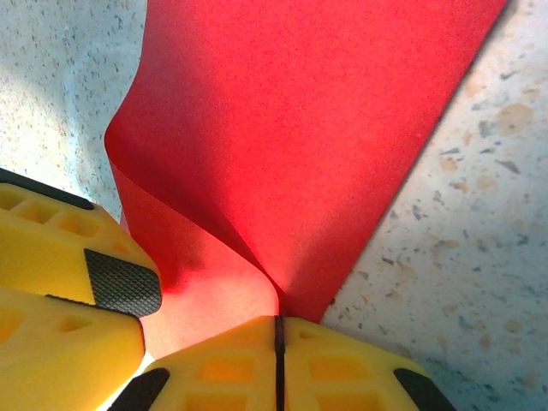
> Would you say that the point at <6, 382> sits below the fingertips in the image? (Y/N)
Y.
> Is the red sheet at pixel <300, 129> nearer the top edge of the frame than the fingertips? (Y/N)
Y.
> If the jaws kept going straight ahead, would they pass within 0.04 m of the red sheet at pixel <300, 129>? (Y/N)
N
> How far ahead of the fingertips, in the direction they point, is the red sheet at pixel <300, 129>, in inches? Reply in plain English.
The approach-axis offset between the TCP and the red sheet at pixel <300, 129> is 0.3 in.
